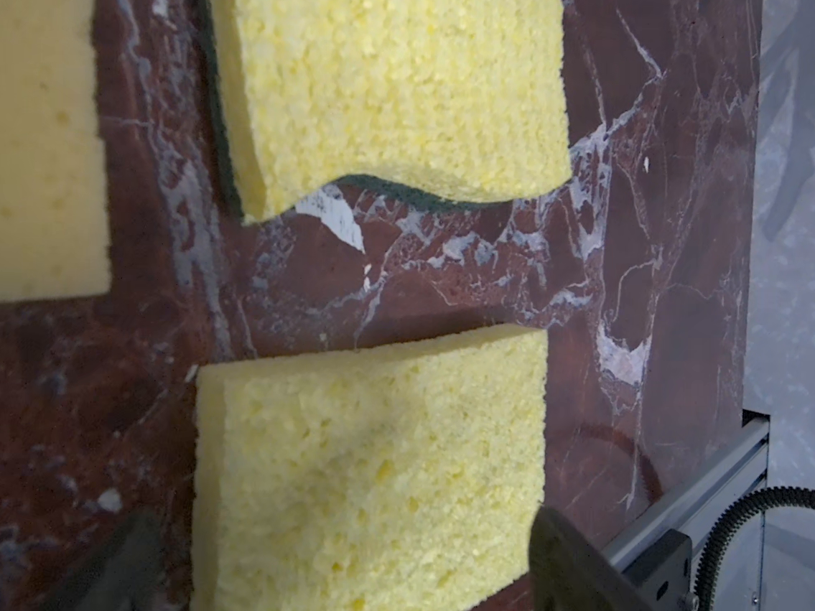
Q: How far ahead of your fingertips is the sponge at (362,505), counting only the way the gripper faces? Use mm. Reply in plain English.
A: 19 mm or so.
Q: Find the left/right offset of the sponge at (362,505) relative to the tips of the gripper. Use mm. Reply in plain English.
A: 6 mm right, approximately.
